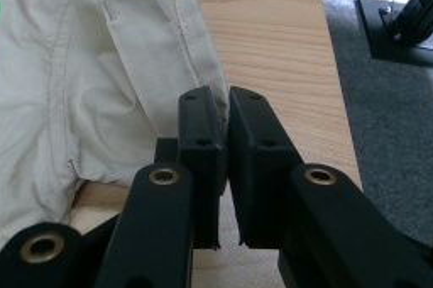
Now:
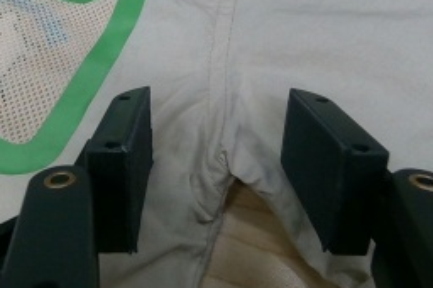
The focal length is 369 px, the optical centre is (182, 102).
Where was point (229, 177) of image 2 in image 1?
[77, 180]
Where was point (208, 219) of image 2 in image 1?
[55, 221]
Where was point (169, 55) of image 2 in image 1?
[13, 89]
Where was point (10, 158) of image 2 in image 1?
out of view
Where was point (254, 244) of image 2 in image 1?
hidden
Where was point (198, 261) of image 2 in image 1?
hidden
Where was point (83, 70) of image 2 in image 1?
out of view
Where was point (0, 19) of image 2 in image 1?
out of view
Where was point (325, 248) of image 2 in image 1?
on the gripper
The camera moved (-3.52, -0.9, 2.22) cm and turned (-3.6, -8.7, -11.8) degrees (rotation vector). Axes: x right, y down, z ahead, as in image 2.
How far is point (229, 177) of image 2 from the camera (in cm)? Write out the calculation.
In image 1: (77, 180)
Lens distortion: small
Without the rotation = (77, 180) rotated by (3.6, 8.7, 11.8) degrees = (125, 138)
Parallax in x = 125 - 229 = -104 px
Pixels from centre = 125 - 182 = -57 px
Depth = (focal length × move right - pixels from centre × move ahead) / parallax = (369 × (-3.52) - (-57) × 2.22) / (-104) = (-1298.88 - (-126.54)) / (-104) = -1172.34 / (-104) = 11.3 cm
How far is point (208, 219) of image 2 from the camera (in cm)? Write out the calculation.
In image 1: (55, 221)
Lens distortion: small
Without the rotation = (55, 221) rotated by (3.6, 8.7, 11.8) degrees = (98, 170)
Parallax in x = 98 - 208 = -110 px
Pixels from centre = 98 - 182 = -84 px
Depth = (focal length × move right - pixels from centre × move ahead) / parallax = (369 × (-3.52) - (-84) × 2.22) / (-110) = (-1298.88 - (-186.48)) / (-110) = -1112.4 / (-110) = 10.1 cm
